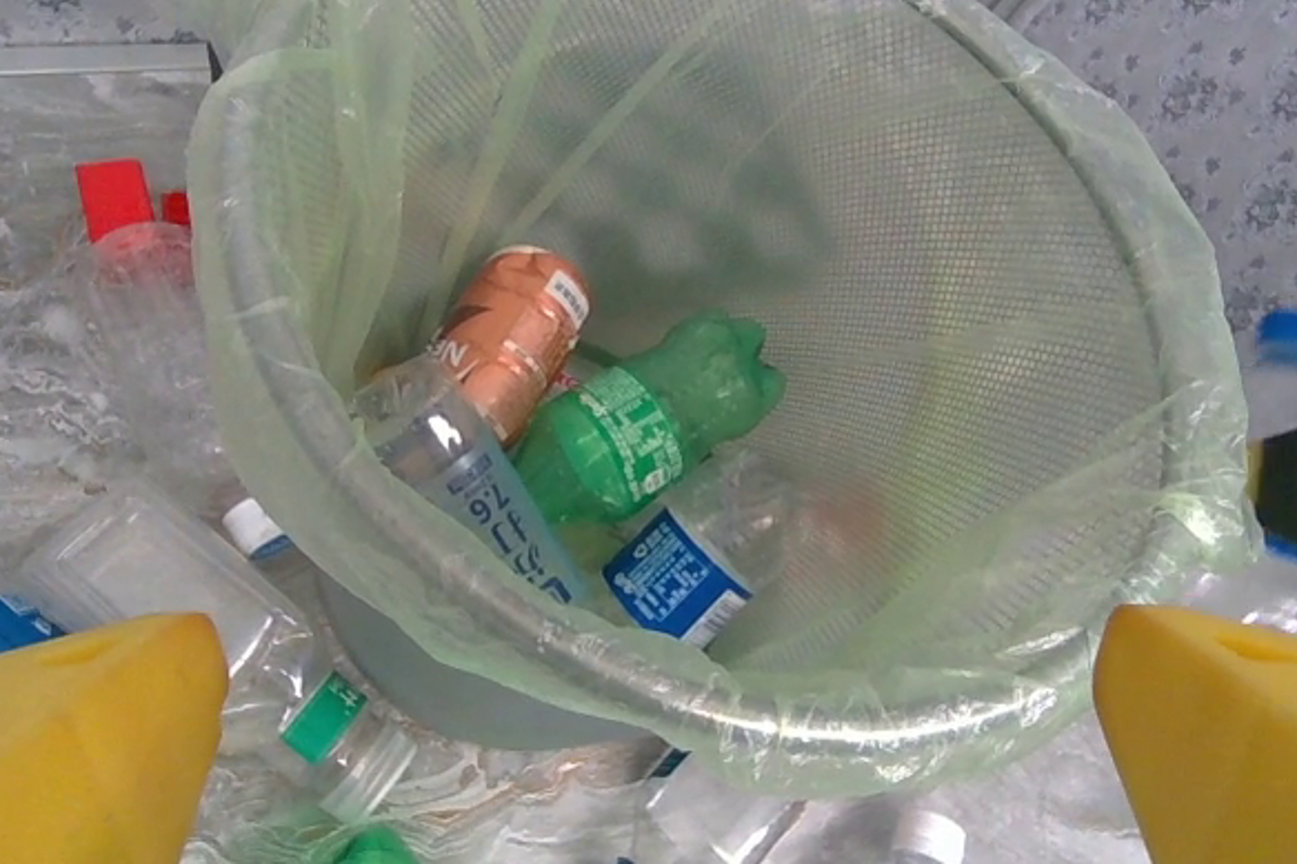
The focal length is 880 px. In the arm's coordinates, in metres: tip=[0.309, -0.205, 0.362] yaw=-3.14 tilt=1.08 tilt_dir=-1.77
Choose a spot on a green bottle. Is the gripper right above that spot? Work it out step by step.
Green bottle: at (638, 436)
Going straight down, the gripper lands at: (389, 843)
Gap right in the picture ≈ 0.072 m
Gap up in the picture ≈ 0.149 m
Picture right, in the arm's axes = (cos(yaw), sin(yaw)) = (cos(-3.14), sin(-3.14)) = (-1.000, -0.002)
Picture up, in the arm's axes = (-sin(yaw), cos(yaw)) = (0.002, -1.000)
Move = gap right · picture right + gap up · picture up = 0.072 · (-1.000, -0.002) + 0.149 · (0.002, -1.000) = (-0.072, -0.149) m
Goal = tip + move = (0.309, -0.205) + (-0.072, -0.149) = (0.237, -0.354) m
Distance to move = √((-0.072)² + (-0.149)²) = 0.165 m
Lined up (within 0.02 m)? 0.165 ≥ 0.02, so no
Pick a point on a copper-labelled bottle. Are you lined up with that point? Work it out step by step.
Copper-labelled bottle: at (507, 323)
Going straight down, the gripper lands at: (389, 843)
Gap right in the picture ≈ 0.012 m
Gap up in the picture ≈ 0.193 m
Picture right, in the arm's axes = (cos(yaw), sin(yaw)) = (cos(-3.14), sin(-3.14)) = (-1.000, -0.002)
Picture up, in the arm's axes = (-sin(yaw), cos(yaw)) = (0.002, -1.000)
Move = gap right · picture right + gap up · picture up = 0.012 · (-1.000, -0.002) + 0.193 · (0.002, -1.000) = (-0.012, -0.193) m
Goal = tip + move = (0.309, -0.205) + (-0.012, -0.193) = (0.297, -0.398) m
Distance to move = √((-0.012)² + (-0.193)²) = 0.193 m
Lined up (within 0.02 m)? 0.193 ≥ 0.02, so no
